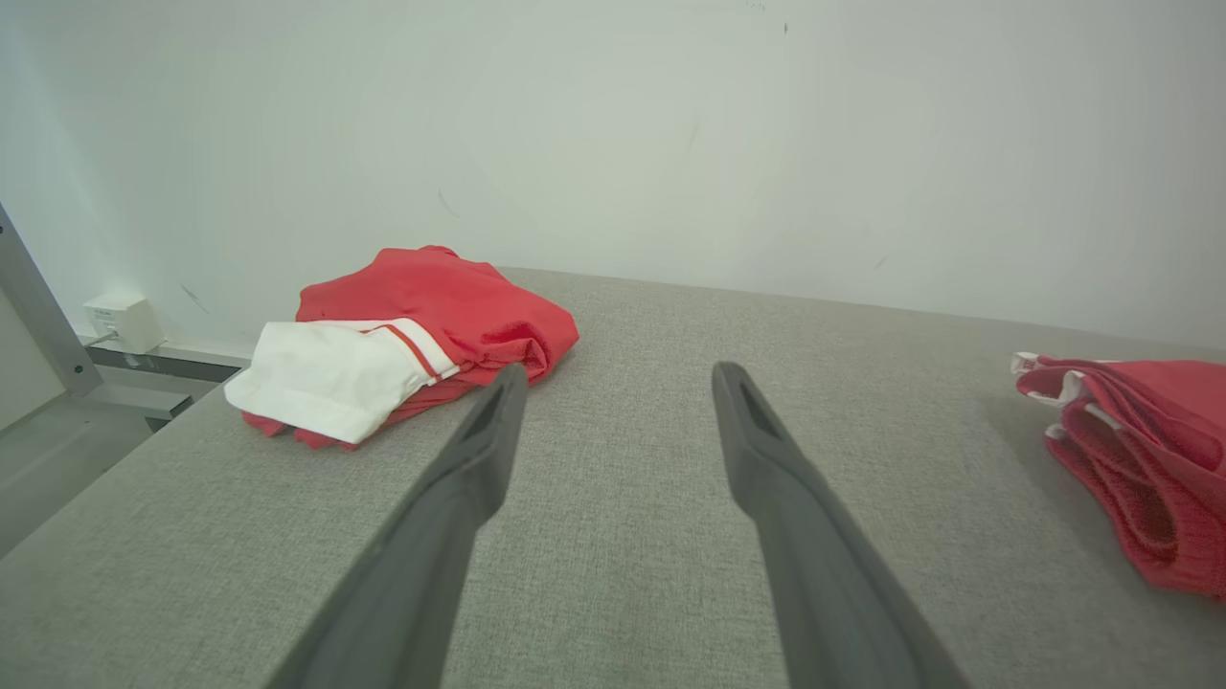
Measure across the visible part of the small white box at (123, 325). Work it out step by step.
True size ~ 11.0 cm
Opposite edges: (117, 290), (129, 354)
Apparent size = sqrt((129 - 117)**2 + (354 - 290)**2) = 65 px
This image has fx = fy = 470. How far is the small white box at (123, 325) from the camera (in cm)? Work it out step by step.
Distance from the camera = focal length * true size / apparent size = 470 * 11.0 / 65 = 79.5 cm
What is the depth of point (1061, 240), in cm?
57.0
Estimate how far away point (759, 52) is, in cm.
50.8
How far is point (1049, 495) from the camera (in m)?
0.244
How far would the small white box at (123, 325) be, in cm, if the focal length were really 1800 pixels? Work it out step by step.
Distance from the camera = focal length * true size / apparent size = 1800 * 11.0 / 65 = 304.6 cm
